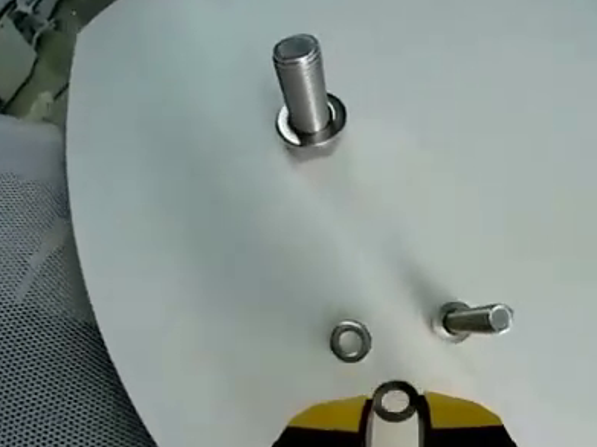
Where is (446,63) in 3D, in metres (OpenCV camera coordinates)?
(0.095, -0.115, 0.189)

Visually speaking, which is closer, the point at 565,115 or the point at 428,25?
the point at 565,115

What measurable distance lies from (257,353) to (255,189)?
0.287 ft

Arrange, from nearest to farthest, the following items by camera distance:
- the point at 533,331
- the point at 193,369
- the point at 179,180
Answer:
the point at 533,331
the point at 193,369
the point at 179,180

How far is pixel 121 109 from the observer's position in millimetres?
233

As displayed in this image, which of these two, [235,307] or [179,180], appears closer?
[235,307]

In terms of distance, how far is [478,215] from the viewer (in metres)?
0.154

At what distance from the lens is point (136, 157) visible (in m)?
0.210

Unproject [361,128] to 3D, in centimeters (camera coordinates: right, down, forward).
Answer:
(3.5, -5.6, 18.2)

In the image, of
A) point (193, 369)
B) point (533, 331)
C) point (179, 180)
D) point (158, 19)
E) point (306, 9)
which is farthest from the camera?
point (158, 19)

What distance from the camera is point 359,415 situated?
8.6 centimetres

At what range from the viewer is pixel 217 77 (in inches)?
8.58

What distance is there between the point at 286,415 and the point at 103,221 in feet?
0.570

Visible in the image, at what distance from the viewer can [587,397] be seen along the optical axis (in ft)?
0.354

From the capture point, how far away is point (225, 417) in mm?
147

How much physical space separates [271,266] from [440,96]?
0.145 m

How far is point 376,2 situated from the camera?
0.726ft

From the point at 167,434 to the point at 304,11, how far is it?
12.34 inches

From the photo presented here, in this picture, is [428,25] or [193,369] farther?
[428,25]

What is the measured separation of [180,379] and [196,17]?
29.9cm

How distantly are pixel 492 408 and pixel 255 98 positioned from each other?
231 millimetres

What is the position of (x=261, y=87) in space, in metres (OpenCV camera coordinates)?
(-0.029, -0.091, 0.206)

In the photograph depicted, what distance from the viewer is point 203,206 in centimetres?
18.5
